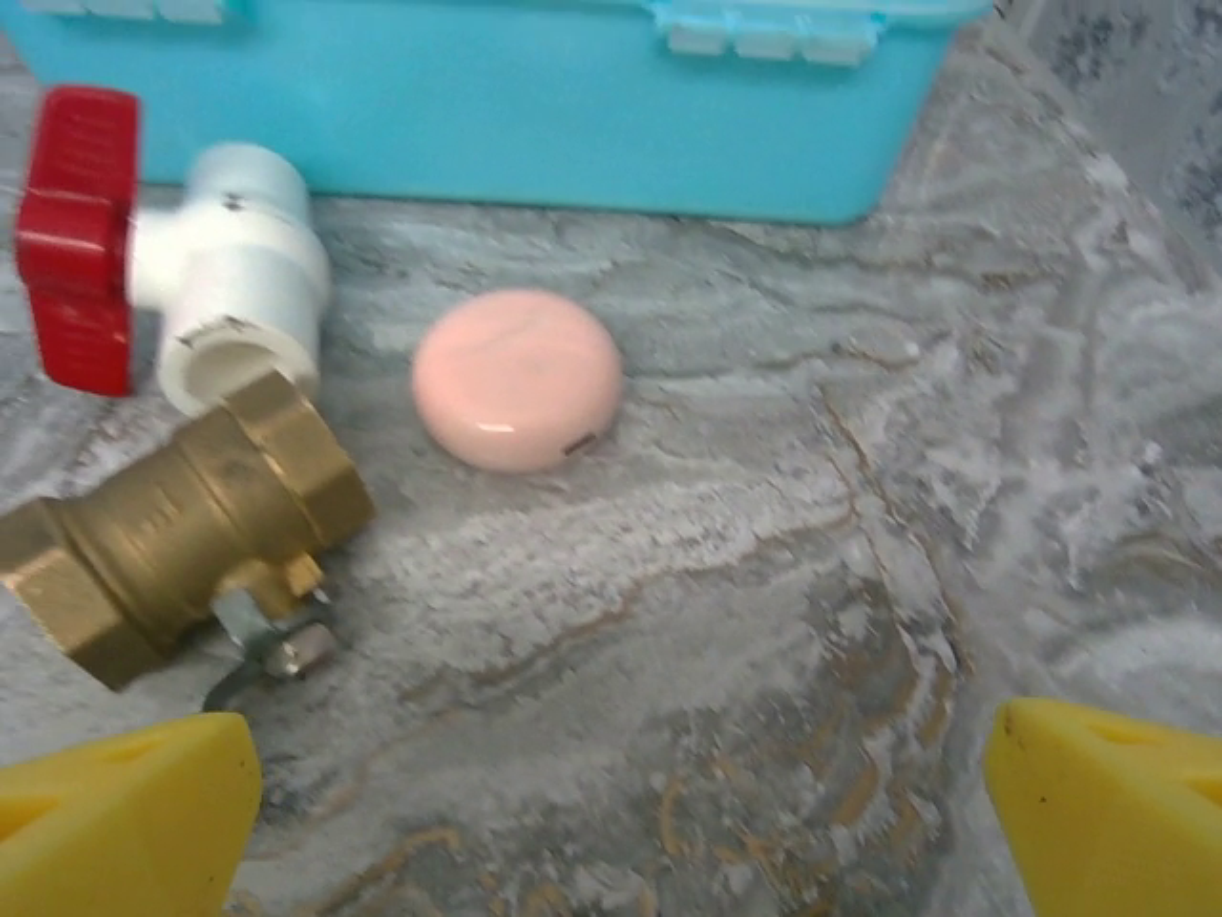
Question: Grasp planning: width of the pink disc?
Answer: 0.05 meters.

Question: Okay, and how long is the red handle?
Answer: 0.07 meters.

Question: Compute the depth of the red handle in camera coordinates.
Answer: 0.16 meters.

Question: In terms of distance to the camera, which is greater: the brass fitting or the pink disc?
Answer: The pink disc.

